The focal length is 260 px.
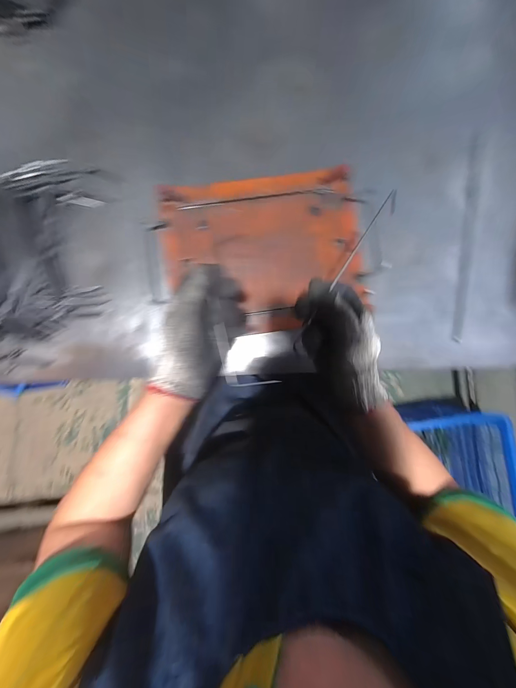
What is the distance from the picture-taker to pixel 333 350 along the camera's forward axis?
280mm

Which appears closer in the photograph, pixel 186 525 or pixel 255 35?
pixel 186 525

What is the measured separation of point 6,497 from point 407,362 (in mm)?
1494

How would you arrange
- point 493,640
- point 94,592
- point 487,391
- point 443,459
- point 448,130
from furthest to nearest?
1. point 487,391
2. point 443,459
3. point 448,130
4. point 94,592
5. point 493,640

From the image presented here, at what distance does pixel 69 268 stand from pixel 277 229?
332mm

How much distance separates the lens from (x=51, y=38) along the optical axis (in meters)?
0.441

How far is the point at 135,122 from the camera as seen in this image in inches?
16.92

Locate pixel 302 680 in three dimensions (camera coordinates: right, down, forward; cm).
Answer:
(2.5, 18.9, 14.8)

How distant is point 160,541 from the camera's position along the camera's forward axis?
0.237m

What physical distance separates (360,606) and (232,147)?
1.940 ft

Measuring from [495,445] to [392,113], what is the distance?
1049 mm

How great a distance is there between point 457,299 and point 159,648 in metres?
0.547

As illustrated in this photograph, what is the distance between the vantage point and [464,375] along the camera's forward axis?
103.6 cm

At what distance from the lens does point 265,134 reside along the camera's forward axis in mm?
448

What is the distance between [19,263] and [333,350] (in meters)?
0.469

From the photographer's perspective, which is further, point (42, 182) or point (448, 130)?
point (448, 130)

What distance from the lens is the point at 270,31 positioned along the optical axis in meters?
0.410

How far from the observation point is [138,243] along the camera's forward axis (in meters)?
0.420

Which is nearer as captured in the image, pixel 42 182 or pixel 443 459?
pixel 42 182

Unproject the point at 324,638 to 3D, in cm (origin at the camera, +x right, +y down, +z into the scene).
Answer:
(4.1, 18.3, 16.3)

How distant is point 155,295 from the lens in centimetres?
41.8

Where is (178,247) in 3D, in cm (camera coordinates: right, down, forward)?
(-12.4, -15.1, 41.2)

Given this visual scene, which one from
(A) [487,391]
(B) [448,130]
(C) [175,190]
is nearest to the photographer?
(C) [175,190]
